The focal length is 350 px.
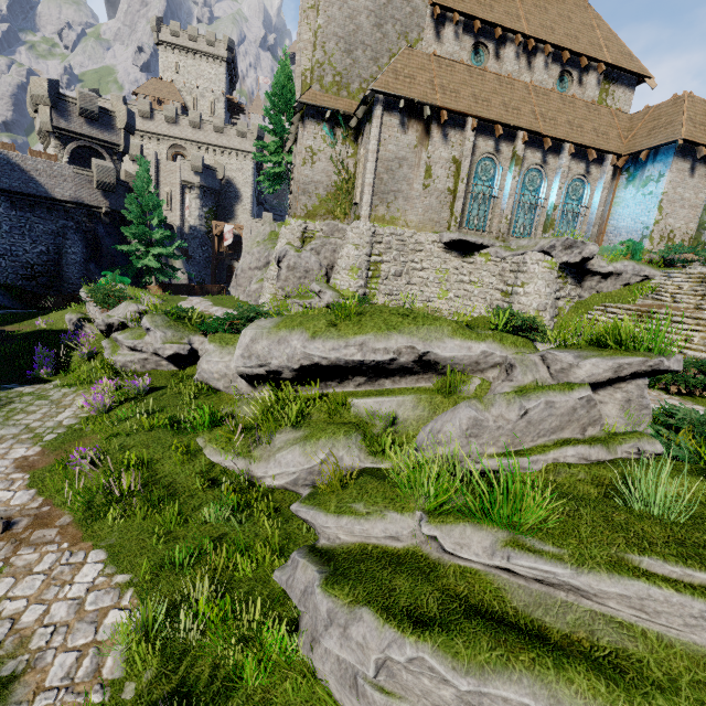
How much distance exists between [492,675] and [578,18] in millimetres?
33546

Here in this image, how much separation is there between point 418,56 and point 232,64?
58204 mm

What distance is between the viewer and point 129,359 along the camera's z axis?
1209 centimetres

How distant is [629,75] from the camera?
22.6 m

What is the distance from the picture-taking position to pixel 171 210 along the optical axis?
45.8 metres

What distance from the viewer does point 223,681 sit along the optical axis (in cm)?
405

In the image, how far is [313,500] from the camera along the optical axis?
542 centimetres

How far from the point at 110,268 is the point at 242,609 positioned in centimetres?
2984

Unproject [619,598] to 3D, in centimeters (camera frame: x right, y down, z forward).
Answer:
(219, 202, 290)

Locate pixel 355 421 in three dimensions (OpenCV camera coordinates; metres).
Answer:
(0.06, 1.50, 7.66)

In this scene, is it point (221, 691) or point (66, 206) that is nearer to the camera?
point (221, 691)

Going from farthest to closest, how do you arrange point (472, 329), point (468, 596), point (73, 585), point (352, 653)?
1. point (472, 329)
2. point (73, 585)
3. point (468, 596)
4. point (352, 653)

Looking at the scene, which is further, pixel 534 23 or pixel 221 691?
pixel 534 23

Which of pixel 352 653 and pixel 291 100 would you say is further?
pixel 291 100

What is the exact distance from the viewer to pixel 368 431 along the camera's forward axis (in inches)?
296

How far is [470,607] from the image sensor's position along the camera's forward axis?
3.28 metres

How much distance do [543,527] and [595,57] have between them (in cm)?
2919

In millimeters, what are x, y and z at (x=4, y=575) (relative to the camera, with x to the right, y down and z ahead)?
(-4907, 3134, 4977)

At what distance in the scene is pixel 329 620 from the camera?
3.44 m

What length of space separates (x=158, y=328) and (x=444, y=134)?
641 inches

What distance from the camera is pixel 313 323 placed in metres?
8.68

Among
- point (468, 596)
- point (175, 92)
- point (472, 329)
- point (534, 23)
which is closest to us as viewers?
point (468, 596)

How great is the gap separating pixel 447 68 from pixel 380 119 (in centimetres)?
520
